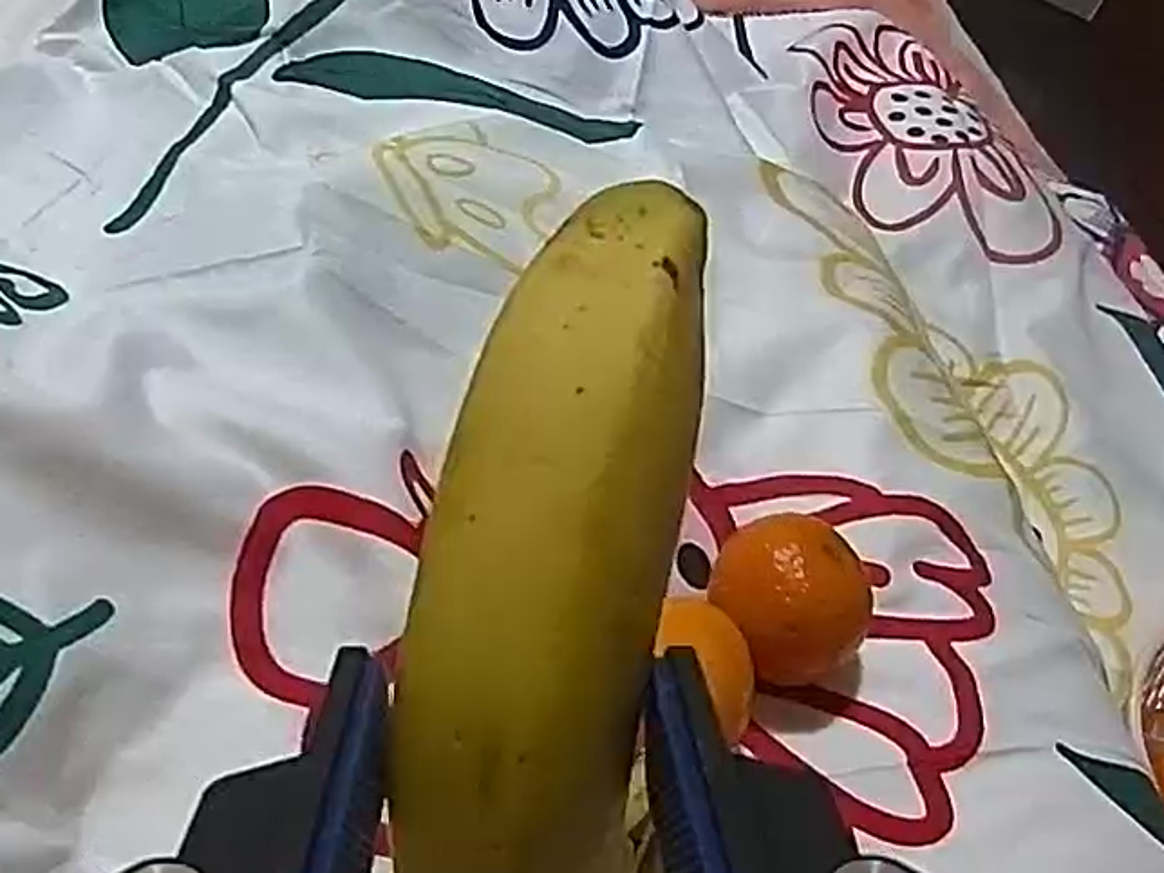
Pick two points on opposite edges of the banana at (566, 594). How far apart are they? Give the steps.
Actual size: about 2.5 cm
Edges: (416, 574), (656, 607)
Apparent size = sqrt((656 - 416)^2 + (607 - 574)^2) = 242 px
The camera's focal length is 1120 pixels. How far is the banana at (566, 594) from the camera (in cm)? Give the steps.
Distance from the camera = focal length * actual size / apparent size = 1120 * 2.5 / 242 = 11.6 cm
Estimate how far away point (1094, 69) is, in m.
3.026
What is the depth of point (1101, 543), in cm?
43.6
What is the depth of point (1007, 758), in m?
0.236
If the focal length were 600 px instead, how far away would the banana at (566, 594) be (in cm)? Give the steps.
Distance from the camera = focal length * actual size / apparent size = 600 * 2.5 / 242 = 6.2 cm
